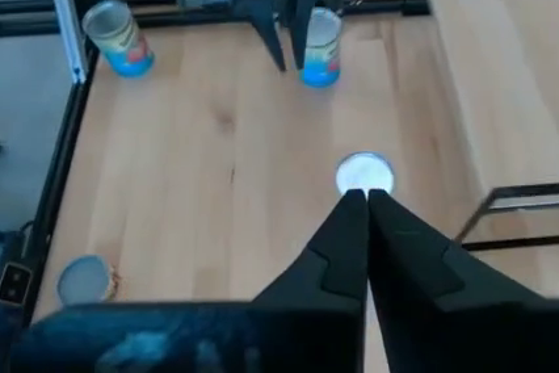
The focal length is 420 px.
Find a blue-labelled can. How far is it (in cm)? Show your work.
Pixel: (110, 28)
Edges: (100, 49), (138, 29)
Size in pixels = √((138 - 100)² + (49 - 29)²) = 43 px
True size ≈ 6.2 cm
Depth = focal length × true size / size in pixels = 420 × 6.2 / 43 = 60.6 cm
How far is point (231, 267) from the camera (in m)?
0.527
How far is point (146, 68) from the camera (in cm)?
68.0
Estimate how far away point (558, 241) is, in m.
0.532
